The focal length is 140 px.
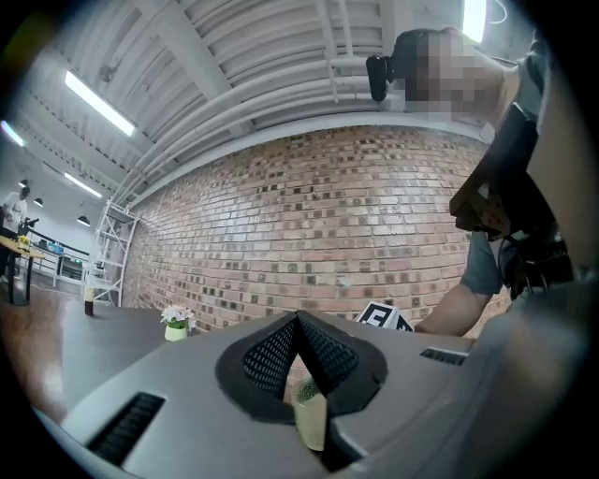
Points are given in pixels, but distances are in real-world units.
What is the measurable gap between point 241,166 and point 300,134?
617 mm

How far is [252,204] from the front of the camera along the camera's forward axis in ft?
3.126

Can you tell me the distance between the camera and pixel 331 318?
0.088 m

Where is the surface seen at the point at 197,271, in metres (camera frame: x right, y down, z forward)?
(-0.761, 0.253, 0.903)

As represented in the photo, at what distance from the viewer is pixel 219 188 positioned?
1137mm

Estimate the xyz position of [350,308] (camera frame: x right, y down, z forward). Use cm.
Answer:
(23.9, 32.9, 59.7)

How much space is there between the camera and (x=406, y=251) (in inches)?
23.88

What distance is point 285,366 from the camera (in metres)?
0.074

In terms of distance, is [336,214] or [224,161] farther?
[224,161]

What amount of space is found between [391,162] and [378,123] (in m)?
0.533

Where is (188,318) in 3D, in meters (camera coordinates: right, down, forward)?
(-0.617, 0.451, 0.604)

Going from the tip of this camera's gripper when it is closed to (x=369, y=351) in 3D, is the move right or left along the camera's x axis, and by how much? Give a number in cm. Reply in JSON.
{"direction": "right", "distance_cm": 2.1}

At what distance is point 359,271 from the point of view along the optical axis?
0.639 metres

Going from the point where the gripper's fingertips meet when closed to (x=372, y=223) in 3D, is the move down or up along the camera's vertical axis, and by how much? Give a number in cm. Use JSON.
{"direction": "up", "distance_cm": 13.2}

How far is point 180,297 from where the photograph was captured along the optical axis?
2.884 ft

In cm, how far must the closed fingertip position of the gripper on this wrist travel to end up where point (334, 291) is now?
59.0

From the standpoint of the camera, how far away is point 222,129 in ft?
3.829

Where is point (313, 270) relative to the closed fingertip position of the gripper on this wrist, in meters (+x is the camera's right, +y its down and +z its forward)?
(0.062, 0.113, 0.589)

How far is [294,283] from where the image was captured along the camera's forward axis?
2.308 feet

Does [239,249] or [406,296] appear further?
[239,249]

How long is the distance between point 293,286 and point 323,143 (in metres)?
1.065

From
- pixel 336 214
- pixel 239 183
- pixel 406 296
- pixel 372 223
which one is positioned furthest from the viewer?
pixel 239 183

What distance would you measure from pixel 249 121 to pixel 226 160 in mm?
674

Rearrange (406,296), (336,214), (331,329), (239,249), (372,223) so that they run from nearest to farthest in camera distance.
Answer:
(331,329), (406,296), (372,223), (336,214), (239,249)

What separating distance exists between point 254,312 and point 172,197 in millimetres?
1801

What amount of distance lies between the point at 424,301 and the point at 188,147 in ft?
8.348

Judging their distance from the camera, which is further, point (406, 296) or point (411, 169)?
point (411, 169)
